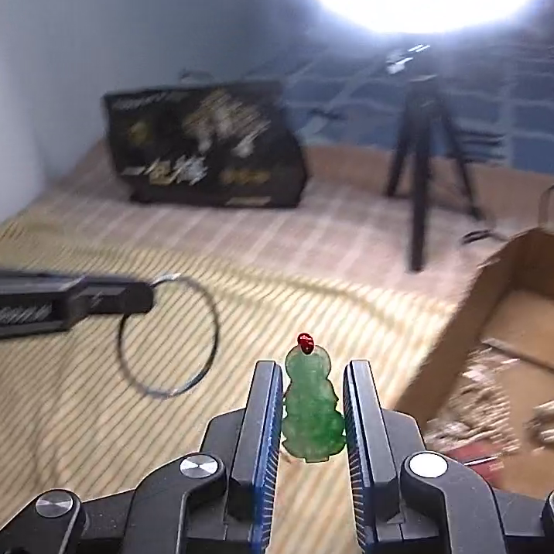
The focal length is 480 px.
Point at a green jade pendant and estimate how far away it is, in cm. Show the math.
Location: (314, 412)
Edge pixels: (314, 343), (314, 463)
Apparent span = 463 - 343 = 120 px
True span ≈ 3.2 cm
Distance from the camera = focal length · true span / apparent span = 480 · 3.2 / 120 = 12.8 cm
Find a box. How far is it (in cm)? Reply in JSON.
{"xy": [445, 357], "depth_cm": 28.8}
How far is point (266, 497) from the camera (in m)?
0.076
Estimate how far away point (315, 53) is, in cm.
113.1
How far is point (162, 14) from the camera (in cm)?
77.2
